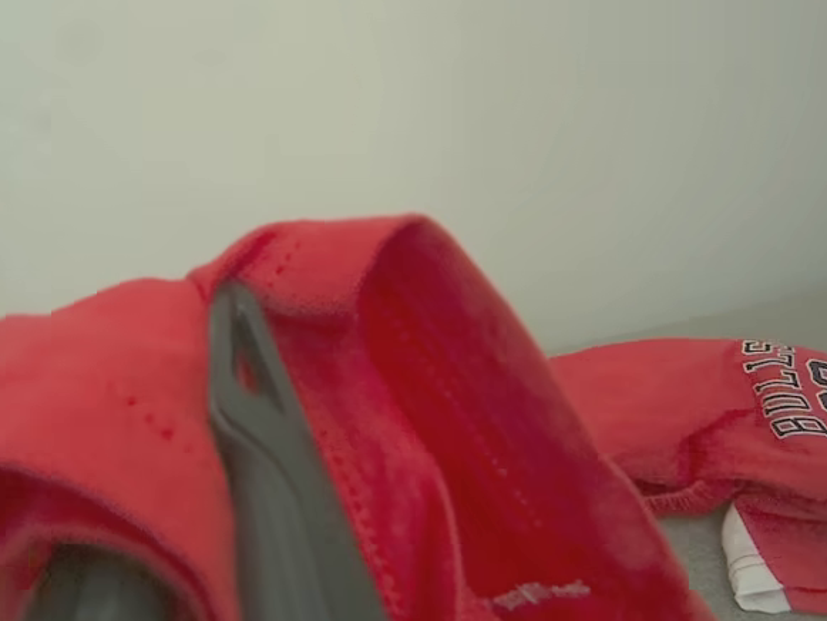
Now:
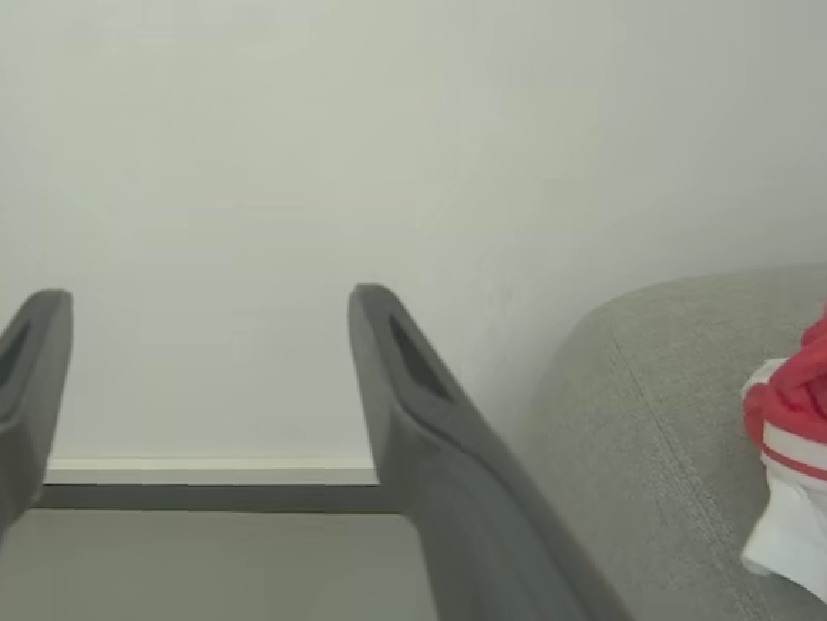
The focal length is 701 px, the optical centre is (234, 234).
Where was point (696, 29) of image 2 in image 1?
[363, 198]
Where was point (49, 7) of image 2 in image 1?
out of view
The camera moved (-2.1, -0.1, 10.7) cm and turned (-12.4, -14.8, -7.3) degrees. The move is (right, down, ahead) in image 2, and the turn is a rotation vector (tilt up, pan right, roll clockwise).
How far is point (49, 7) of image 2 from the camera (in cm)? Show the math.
Match in image 1: out of view, so can't triangulate
Depth by eye ≈ 50.2 cm
